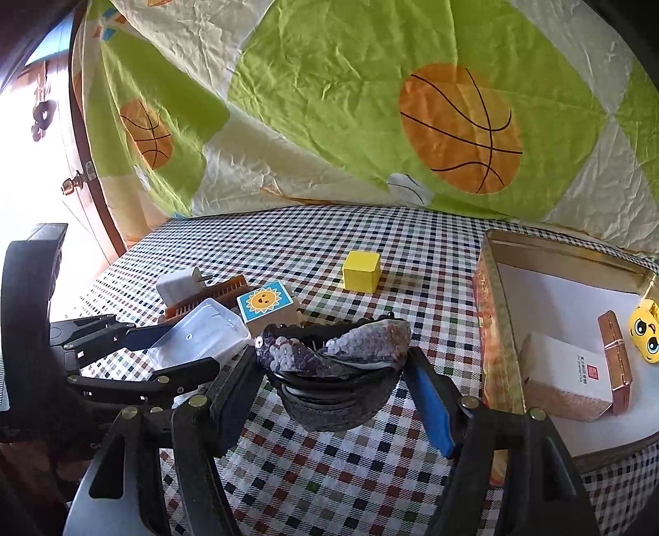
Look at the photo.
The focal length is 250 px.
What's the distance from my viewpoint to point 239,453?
approx. 0.119 meters
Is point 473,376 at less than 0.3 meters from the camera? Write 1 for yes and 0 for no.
1
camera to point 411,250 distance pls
approx. 0.266 meters
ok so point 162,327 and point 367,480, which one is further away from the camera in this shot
point 162,327
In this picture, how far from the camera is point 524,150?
approx. 0.205 meters
